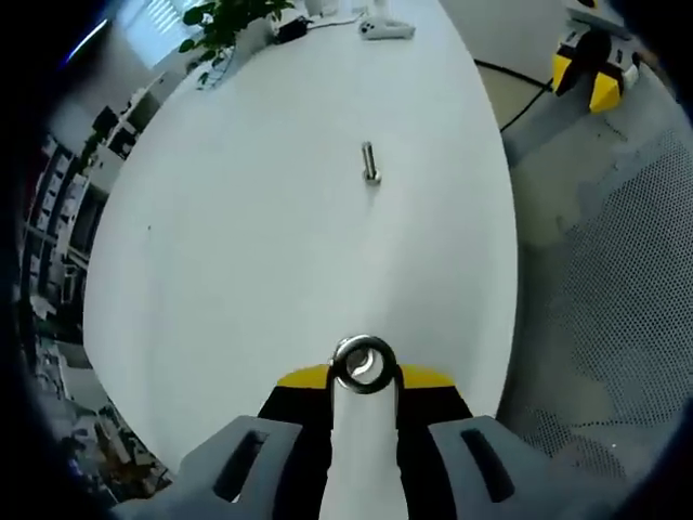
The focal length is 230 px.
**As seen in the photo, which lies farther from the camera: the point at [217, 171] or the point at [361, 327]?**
point at [217, 171]

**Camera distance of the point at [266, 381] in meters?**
0.211

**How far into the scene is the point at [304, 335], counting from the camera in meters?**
0.218

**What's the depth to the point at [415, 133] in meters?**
0.259

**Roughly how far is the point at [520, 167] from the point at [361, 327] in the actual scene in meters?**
0.283

